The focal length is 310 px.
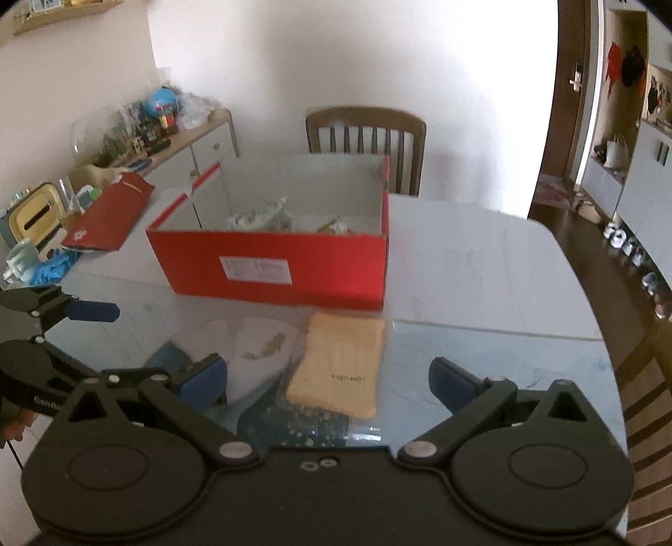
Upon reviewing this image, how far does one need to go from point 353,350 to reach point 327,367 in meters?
0.03

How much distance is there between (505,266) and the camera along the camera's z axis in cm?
38.9

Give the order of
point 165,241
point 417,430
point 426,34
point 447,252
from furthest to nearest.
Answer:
point 426,34 → point 447,252 → point 165,241 → point 417,430

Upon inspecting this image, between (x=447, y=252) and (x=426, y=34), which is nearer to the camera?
(x=447, y=252)

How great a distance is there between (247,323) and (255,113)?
108.3 centimetres

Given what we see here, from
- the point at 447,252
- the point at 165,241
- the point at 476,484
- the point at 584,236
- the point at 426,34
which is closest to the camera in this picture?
the point at 476,484

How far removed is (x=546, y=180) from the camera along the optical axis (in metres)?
2.20

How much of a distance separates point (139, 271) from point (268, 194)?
0.815 feet

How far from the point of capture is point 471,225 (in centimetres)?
46.2

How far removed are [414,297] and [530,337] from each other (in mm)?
149

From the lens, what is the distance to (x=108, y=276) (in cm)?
44.0

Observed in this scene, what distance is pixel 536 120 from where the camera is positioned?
33.66 inches

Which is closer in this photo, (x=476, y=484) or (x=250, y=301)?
(x=476, y=484)

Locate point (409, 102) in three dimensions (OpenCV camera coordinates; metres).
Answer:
(0.289, -0.664, 0.965)

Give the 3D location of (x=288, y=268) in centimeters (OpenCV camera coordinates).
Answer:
(-4.3, -1.9, 31.9)

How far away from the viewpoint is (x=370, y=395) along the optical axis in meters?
0.25

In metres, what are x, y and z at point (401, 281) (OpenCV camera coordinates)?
(0.089, -0.006, 0.382)

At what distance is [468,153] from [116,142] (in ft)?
4.23

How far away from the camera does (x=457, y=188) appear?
3.804ft

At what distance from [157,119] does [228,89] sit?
0.31 m

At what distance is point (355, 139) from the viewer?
111.1 cm

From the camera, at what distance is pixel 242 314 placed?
36.0 cm

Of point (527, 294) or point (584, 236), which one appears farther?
point (584, 236)
